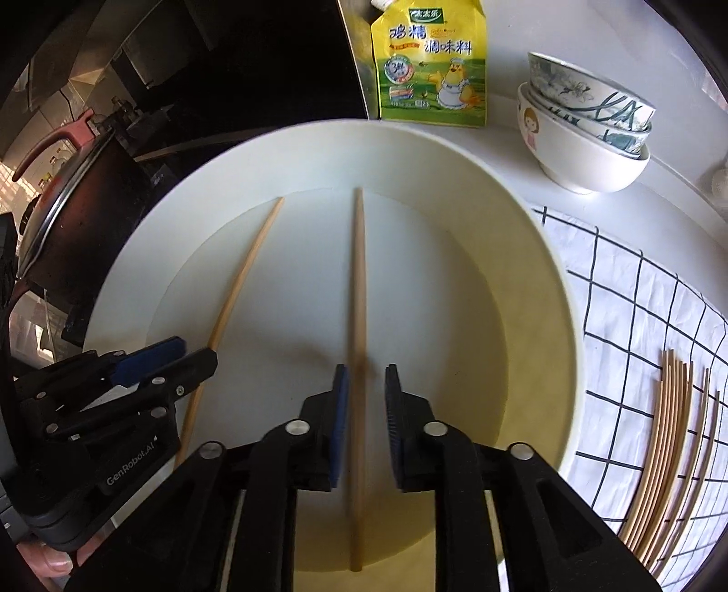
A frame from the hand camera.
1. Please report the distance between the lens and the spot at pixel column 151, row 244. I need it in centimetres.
The depth is 17.3 cm.
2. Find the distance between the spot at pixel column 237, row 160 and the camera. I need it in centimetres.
The depth is 17.4 cm.
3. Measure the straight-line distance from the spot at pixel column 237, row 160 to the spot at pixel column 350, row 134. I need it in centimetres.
That's roughly 8.9 cm.
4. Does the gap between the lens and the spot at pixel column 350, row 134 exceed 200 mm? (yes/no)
no
